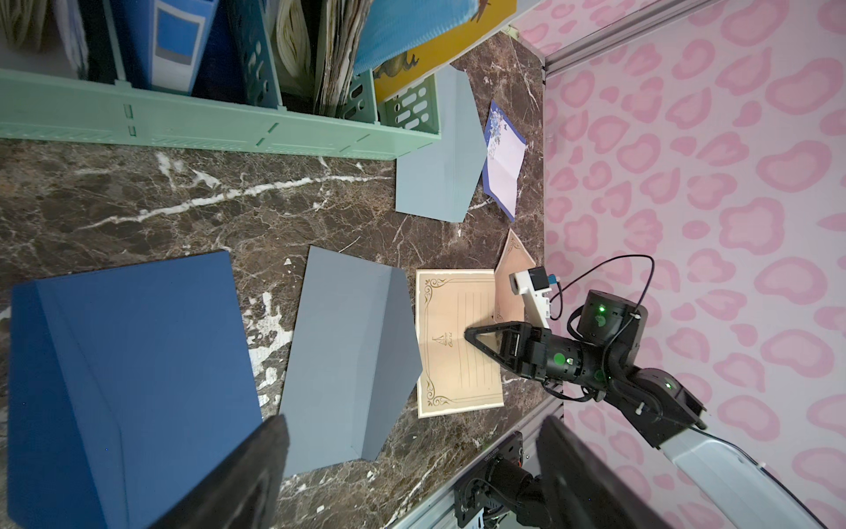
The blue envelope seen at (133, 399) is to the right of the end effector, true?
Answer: No
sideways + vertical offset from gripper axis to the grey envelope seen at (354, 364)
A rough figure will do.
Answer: Left: 70 millimeters / down: 169 millimeters
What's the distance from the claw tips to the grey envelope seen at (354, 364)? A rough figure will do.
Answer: 270 millimeters
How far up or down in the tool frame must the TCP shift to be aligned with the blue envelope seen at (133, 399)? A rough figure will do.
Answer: Down: 99 millimeters
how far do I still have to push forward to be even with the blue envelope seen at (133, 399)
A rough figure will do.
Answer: 94 millimeters
